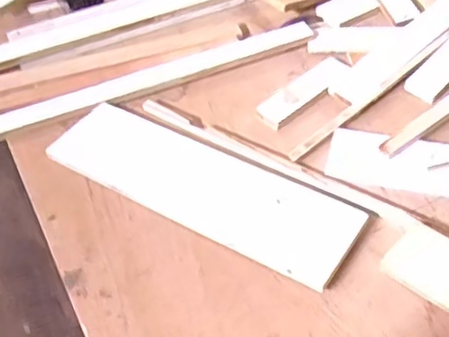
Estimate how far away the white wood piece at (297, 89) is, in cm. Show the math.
Edges: (262, 121), (340, 60)
True span ≈ 18.8 cm
Span in the image = √((340 - 262)² + (121 - 60)²) = 99 px
Focal length ≈ 590 px
Distance from the camera = focal length · true span / span in the image = 590 · 18.8 / 99 = 112.0 cm
